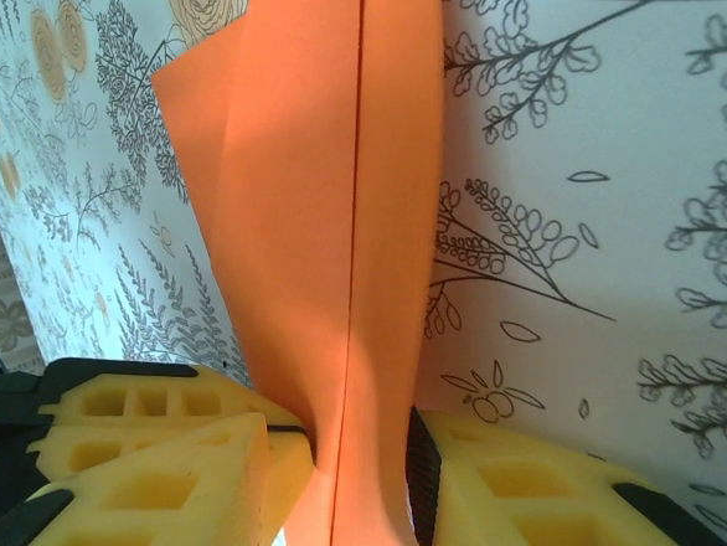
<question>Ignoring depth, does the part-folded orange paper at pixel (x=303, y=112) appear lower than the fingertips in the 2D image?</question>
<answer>no</answer>
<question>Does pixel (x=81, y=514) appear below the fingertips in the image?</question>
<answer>yes</answer>
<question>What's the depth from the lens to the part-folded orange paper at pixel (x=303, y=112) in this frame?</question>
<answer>3.7 inches</answer>
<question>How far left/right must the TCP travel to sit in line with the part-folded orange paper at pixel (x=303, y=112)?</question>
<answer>0.3 inches to the left</answer>
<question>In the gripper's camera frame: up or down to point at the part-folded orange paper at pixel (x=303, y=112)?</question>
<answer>up</answer>
